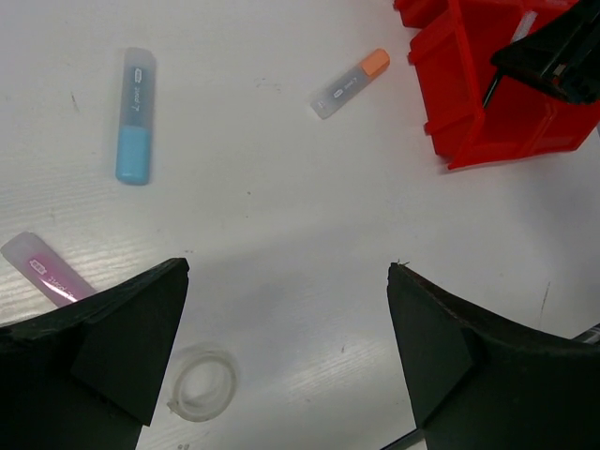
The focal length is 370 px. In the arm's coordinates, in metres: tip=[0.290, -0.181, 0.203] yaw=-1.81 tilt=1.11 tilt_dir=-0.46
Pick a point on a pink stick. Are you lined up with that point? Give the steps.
Pink stick: at (47, 269)
Where the gripper would land, going straight down: (204, 283)
Gap right in the picture ≈ -0.116 m
Gap up in the picture ≈ 0.007 m
Picture right, in the arm's axes = (cos(yaw), sin(yaw)) = (cos(-1.81), sin(-1.81)) = (-0.237, -0.972)
Picture up, in the arm's axes = (-sin(yaw), cos(yaw)) = (0.972, -0.237)
Move = gap right * picture right + gap up * picture up = -0.116 * (-0.237, -0.972) + 0.007 * (0.972, -0.237) = (0.034, 0.111) m
New position = tip + move = (0.290, -0.181) + (0.034, 0.111) = (0.324, -0.070) m
Distance to move = sqrt(0.034^2 + 0.111^2) = 0.116 m
Lined up (within 0.02 m)? 0.116 >= 0.02, so no
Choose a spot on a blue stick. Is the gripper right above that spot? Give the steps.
Blue stick: at (133, 113)
Where the gripper would land, going straight down: (204, 283)
Gap right in the picture ≈ -0.068 m
Gap up in the picture ≈ 0.136 m
Picture right, in the arm's axes = (cos(yaw), sin(yaw)) = (cos(-1.81), sin(-1.81)) = (-0.237, -0.972)
Picture up, in the arm's axes = (-sin(yaw), cos(yaw)) = (0.972, -0.237)
Move = gap right * picture right + gap up * picture up = -0.068 * (-0.237, -0.972) + 0.136 * (0.972, -0.237) = (0.148, 0.034) m
New position = tip + move = (0.290, -0.181) + (0.148, 0.034) = (0.438, -0.147) m
Distance to move = sqrt(0.148^2 + 0.034^2) = 0.152 m
Lined up (within 0.02 m)? 0.152 >= 0.02, so no
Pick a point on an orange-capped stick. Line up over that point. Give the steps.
Orange-capped stick: at (351, 82)
Where the gripper would land, going straight down: (204, 283)
Gap right in the picture ≈ 0.140 m
Gap up in the picture ≈ 0.214 m
Picture right, in the arm's axes = (cos(yaw), sin(yaw)) = (cos(-1.81), sin(-1.81)) = (-0.237, -0.972)
Picture up, in the arm's axes = (-sin(yaw), cos(yaw)) = (0.972, -0.237)
Move = gap right * picture right + gap up * picture up = 0.140 * (-0.237, -0.972) + 0.214 * (0.972, -0.237) = (0.175, -0.187) m
New position = tip + move = (0.290, -0.181) + (0.175, -0.187) = (0.465, -0.368) m
Distance to move = sqrt(0.175^2 + (-0.187)^2) = 0.256 m
Lined up before the move (within 0.02 m)? 0.256 >= 0.02, so no
